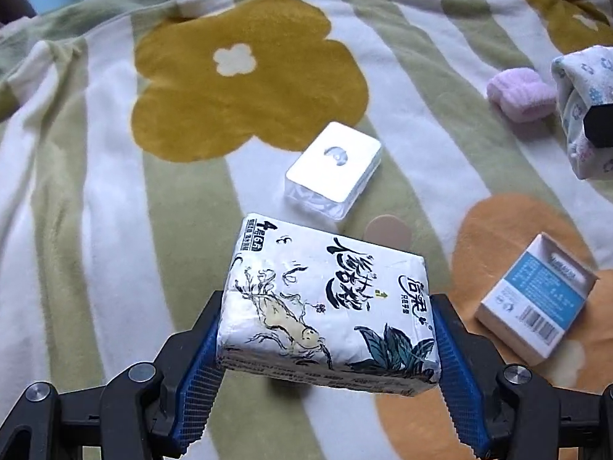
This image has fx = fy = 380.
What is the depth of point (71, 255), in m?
0.26
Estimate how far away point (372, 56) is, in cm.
39.6
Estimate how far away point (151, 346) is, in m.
0.24
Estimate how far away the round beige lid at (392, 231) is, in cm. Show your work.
True size ≈ 3.4 cm
Opposite edges: (366, 225), (411, 236)
Size in pixels = √((411 - 366)² + (236 - 225)²) = 46 px
Distance from the camera = focal length · true size / size in pixels = 380 · 3.4 / 46 = 28.1 cm
